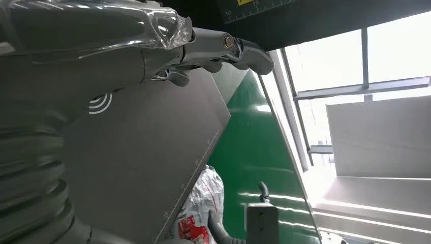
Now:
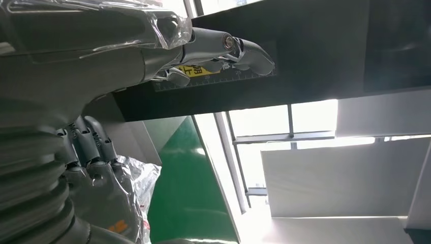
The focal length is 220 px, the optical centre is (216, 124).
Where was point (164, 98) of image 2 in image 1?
[234, 35]
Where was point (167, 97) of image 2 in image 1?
[238, 33]
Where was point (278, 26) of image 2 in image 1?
out of view
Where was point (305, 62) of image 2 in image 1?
out of view
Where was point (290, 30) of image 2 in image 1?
out of view
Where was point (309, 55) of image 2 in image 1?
out of view
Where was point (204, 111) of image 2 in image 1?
[286, 45]
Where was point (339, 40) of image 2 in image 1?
out of view
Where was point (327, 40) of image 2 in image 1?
out of view
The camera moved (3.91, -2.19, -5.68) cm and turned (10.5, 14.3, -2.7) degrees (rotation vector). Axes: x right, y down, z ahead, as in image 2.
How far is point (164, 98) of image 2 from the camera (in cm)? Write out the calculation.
Match in image 1: (234, 35)
Lens distortion: small
Without the rotation = (234, 35) rotated by (-10.5, -14.3, 2.7) degrees = (182, 78)
Parallax in y = 78 - 98 = -20 px
Pixels from centre = 78 - 124 = -46 px
Depth = (focal length * move down - pixels from centre * move ahead) / parallax = (220 * (-2.19) - (-46) * (-5.68)) / (-20) = (-481.8 - 261.28) / (-20) = -743.08 / (-20) = 37.2 cm
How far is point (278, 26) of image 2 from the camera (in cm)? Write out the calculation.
Match in image 1: out of view, so can't triangulate
Depth ≈ 26.9 cm
